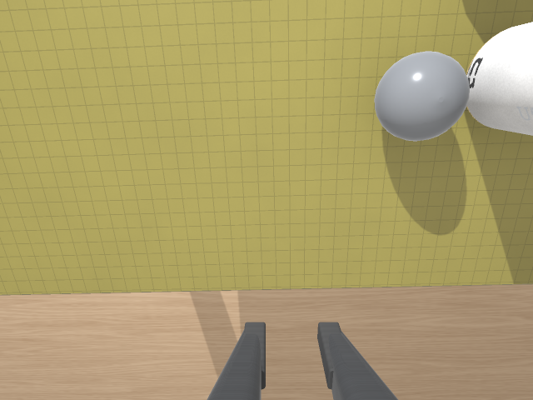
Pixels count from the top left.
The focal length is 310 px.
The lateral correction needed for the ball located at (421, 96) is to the right.
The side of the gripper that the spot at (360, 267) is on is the right.
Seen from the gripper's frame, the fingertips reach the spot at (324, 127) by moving 2 cm right, 7 cm up and 8 cm forward.
